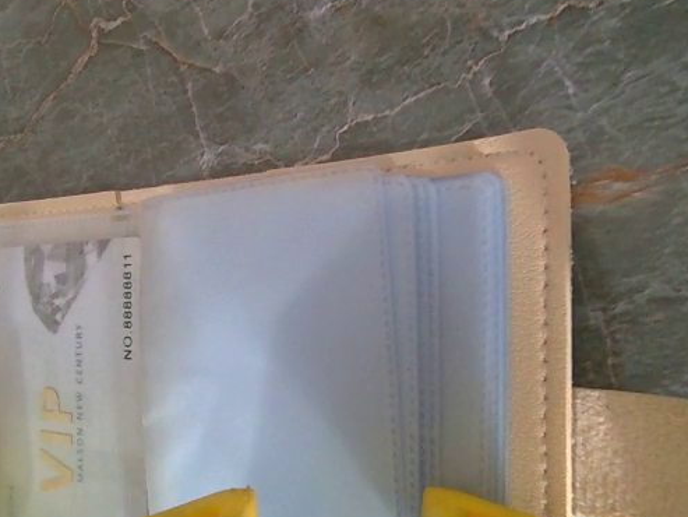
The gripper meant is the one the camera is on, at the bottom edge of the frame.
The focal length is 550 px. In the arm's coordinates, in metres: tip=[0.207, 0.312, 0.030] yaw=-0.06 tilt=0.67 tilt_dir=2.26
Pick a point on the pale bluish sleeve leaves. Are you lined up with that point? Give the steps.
Pale bluish sleeve leaves: at (292, 370)
Going straight down, the gripper lands at: (353, 507)
Offset right in the image ≈ -0.012 m
Offset up in the image ≈ 0.024 m
Image right, in the arm's axes = (cos(yaw), sin(yaw)) = (cos(-0.06), sin(-0.06)) = (0.998, -0.060)
Image up, in the arm's axes = (-sin(yaw), cos(yaw)) = (0.060, 0.998)
Move = offset right × image right + offset up × image up = -0.012 × (0.998, -0.060) + 0.024 × (0.060, 0.998) = (-0.011, 0.025) m
New position = tip + move = (0.207, 0.312) + (-0.011, 0.025) = (0.196, 0.337) m
Length of the move = √((-0.011)² + 0.025²) = 0.027 m
Lined up (within 0.02 m)? 0.027 ≥ 0.02, so no
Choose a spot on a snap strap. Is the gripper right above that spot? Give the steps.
Snap strap: at (669, 461)
Going straight down, the gripper lands at: (353, 507)
Offset right in the image ≈ 0.049 m
Offset up in the image ≈ 0.012 m
Image right, in the arm's axes = (cos(yaw), sin(yaw)) = (cos(-0.06), sin(-0.06)) = (0.998, -0.060)
Image up, in the arm's axes = (-sin(yaw), cos(yaw)) = (0.060, 0.998)
Move = offset right × image right + offset up × image up = 0.049 × (0.998, -0.060) + 0.012 × (0.060, 0.998) = (0.050, 0.009) m
New position = tip + move = (0.207, 0.312) + (0.050, 0.009) = (0.257, 0.321) m
Length of the move = √(0.050² + 0.009²) = 0.051 m
Lined up (within 0.02 m)? 0.051 ≥ 0.02, so no
